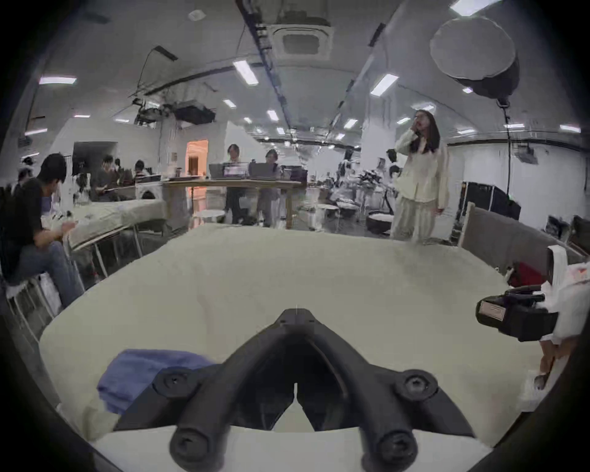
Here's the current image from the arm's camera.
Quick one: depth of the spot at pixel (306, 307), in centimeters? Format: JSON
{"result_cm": 43}
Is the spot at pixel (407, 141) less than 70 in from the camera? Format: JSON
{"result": true}
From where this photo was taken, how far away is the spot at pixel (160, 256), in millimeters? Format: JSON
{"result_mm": 598}
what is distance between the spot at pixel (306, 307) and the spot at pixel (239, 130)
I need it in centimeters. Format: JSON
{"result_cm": 796}
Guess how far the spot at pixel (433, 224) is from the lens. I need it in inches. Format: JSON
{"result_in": 45}
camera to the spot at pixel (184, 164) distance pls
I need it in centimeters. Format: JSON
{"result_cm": 595}
